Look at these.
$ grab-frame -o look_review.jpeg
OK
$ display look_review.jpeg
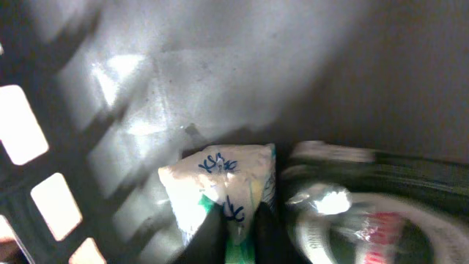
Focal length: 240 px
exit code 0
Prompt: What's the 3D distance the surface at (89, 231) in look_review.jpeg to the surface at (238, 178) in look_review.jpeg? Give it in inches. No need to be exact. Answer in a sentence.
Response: My estimate is 3 inches.

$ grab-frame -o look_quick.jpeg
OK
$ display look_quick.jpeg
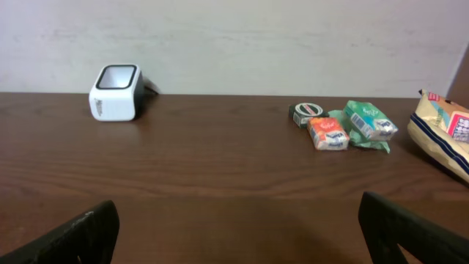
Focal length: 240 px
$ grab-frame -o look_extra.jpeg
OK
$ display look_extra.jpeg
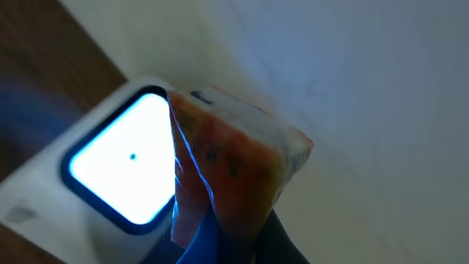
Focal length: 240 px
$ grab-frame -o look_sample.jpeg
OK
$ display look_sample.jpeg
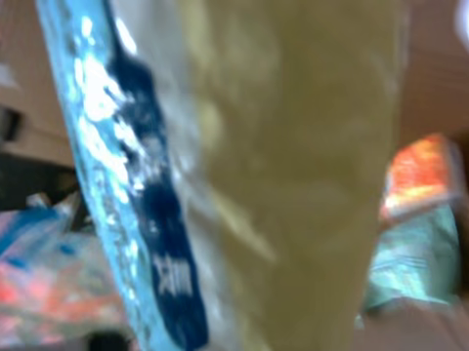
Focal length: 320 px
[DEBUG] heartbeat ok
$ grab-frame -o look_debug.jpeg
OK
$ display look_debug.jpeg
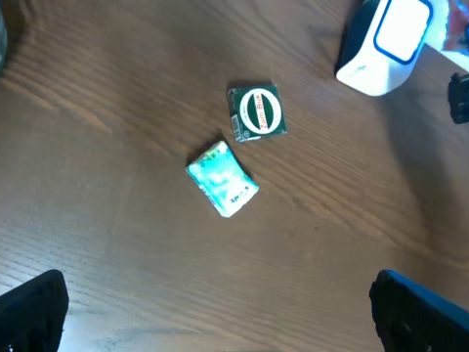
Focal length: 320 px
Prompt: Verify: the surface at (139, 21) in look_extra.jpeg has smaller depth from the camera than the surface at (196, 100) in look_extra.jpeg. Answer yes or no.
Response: no

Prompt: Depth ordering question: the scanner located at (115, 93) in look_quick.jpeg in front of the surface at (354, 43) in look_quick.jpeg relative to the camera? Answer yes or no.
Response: yes

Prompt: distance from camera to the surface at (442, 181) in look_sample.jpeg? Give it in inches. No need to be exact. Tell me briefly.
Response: Estimated at 9 inches.

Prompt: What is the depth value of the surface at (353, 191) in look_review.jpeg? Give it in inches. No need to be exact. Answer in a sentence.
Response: That's 4 inches.

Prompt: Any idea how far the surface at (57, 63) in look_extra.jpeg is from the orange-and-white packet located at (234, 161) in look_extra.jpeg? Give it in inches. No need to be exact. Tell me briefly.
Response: Around 9 inches.

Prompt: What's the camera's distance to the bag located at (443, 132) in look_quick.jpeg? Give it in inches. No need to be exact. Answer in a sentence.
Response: It's roughly 14 inches from the lens.

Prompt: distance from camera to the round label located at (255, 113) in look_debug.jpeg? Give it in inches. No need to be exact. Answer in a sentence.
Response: It's roughly 15 inches from the lens.

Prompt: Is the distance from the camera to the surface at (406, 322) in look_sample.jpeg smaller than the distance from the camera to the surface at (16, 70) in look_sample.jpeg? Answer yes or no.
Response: yes

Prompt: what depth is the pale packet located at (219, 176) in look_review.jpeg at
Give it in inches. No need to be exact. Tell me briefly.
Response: 3 inches.

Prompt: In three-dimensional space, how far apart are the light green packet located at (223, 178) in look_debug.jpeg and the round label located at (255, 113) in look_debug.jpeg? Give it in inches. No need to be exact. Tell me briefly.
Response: Close to 4 inches.

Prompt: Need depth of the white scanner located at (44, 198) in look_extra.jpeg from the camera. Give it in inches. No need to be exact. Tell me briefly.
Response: Roughly 5 inches.

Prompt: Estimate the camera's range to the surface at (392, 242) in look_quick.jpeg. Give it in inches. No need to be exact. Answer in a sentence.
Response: The camera is 3 inches from the surface at (392, 242) in look_quick.jpeg.

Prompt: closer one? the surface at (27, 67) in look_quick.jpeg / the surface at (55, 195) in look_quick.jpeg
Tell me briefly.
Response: The surface at (55, 195) in look_quick.jpeg, it seems.

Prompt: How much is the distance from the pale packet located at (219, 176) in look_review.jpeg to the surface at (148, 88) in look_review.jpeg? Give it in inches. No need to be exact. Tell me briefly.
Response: 2 inches or so.

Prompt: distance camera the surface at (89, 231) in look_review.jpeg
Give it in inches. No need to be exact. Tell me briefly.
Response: Depth: 4 inches.

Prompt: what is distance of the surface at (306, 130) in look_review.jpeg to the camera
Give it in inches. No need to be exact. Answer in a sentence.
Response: I'd estimate 4 inches.

